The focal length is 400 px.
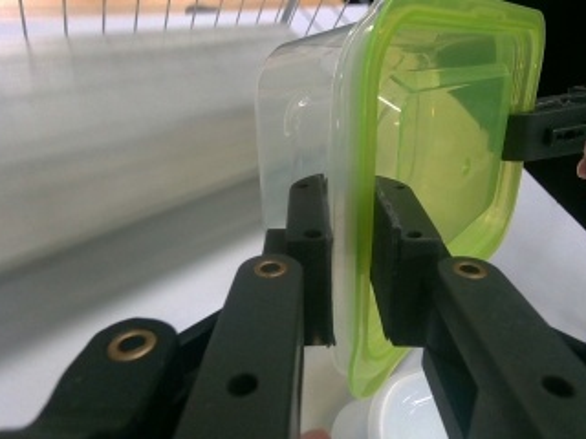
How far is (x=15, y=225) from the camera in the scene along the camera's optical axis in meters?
0.21

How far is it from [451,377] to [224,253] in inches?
8.25

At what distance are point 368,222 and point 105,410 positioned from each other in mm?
69

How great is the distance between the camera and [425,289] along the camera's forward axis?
81mm

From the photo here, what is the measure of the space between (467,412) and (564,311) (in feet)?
1.25

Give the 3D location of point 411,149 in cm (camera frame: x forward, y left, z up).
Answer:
(17.1, -5.2, 3.1)

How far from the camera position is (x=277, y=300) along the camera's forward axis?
0.217ft

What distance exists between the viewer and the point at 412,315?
0.08m

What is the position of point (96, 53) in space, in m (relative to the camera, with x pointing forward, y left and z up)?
(0.307, 0.148, 0.125)

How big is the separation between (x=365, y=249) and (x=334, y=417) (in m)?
0.17

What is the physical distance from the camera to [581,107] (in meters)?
0.17

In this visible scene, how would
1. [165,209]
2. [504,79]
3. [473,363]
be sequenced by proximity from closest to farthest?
[473,363] → [504,79] → [165,209]

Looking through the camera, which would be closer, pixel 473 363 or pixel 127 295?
pixel 473 363

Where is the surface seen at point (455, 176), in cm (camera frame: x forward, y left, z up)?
(18.6, -7.8, 2.1)

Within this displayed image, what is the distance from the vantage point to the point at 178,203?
0.888 feet

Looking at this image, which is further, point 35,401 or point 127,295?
point 127,295

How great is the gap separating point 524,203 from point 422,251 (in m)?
0.44

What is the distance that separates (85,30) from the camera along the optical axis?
319 mm

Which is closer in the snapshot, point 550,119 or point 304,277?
point 304,277

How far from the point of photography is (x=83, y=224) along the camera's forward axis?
0.23 meters

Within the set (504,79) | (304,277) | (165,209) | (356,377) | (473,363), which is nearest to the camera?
(473,363)

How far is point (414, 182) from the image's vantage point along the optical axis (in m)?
0.18

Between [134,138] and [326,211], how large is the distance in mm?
220
